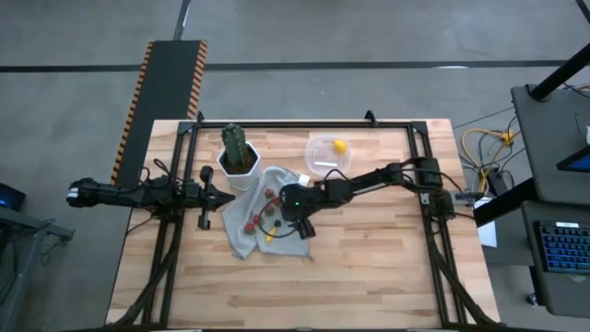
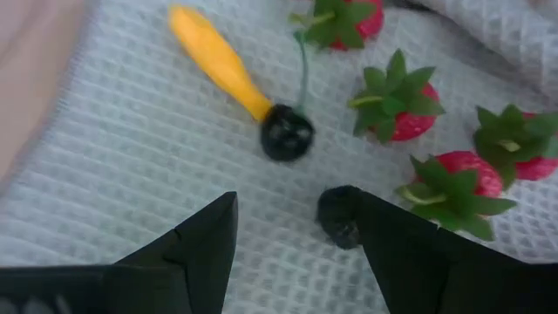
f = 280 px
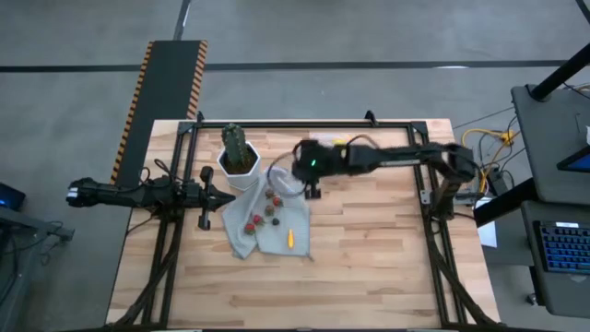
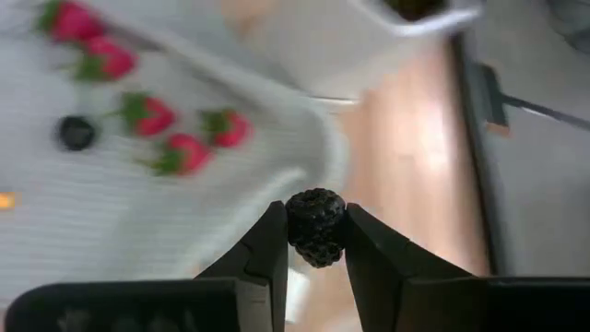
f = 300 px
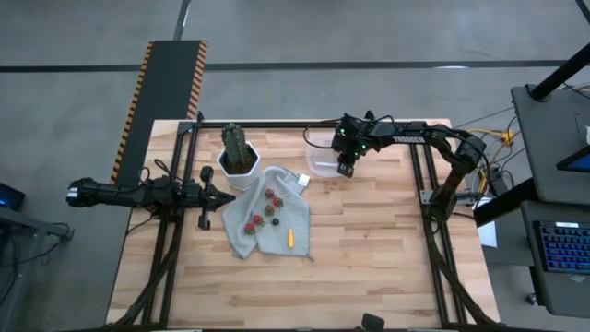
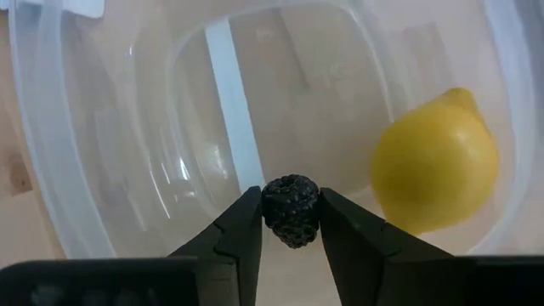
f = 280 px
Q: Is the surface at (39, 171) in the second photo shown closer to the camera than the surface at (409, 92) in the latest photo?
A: Yes.
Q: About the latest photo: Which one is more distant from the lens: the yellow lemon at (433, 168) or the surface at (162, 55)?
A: The surface at (162, 55).
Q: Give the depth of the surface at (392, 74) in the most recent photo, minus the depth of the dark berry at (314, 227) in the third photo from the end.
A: 45 mm.
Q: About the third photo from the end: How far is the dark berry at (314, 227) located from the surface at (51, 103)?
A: Roughly 226 mm.
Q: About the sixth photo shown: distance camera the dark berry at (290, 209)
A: Roughly 95 mm.
